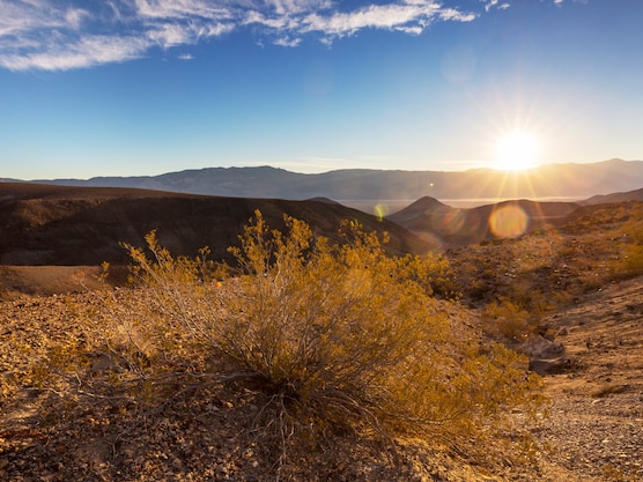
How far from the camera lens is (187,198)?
146 ft

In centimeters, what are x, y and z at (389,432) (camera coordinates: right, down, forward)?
(78, 223, 468)

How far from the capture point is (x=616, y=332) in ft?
34.5

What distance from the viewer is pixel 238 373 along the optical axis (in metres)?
4.66

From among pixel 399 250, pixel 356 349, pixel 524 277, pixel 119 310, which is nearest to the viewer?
pixel 356 349

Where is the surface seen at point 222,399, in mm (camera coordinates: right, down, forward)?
(-1121, 1795, 4549)

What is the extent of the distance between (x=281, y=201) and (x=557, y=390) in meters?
45.1

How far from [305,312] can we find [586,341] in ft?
30.4

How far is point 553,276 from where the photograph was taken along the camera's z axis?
1696 centimetres

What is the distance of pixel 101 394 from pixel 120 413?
0.44 metres

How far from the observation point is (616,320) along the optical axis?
11372 mm

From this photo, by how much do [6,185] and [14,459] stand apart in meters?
63.3

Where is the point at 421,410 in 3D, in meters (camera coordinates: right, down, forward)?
(1.16, 1.98, 4.71)

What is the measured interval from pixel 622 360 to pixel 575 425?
4170 millimetres

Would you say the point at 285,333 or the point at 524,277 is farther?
the point at 524,277

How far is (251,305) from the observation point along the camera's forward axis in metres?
4.98

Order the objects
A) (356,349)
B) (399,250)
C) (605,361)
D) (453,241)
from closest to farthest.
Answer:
(356,349), (605,361), (399,250), (453,241)

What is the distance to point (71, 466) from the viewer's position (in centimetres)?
324

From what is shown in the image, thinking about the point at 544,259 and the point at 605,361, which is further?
the point at 544,259

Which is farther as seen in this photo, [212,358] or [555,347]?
[555,347]

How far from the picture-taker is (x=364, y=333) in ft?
15.1

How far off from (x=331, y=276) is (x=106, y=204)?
1577 inches

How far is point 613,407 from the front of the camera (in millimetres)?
6583
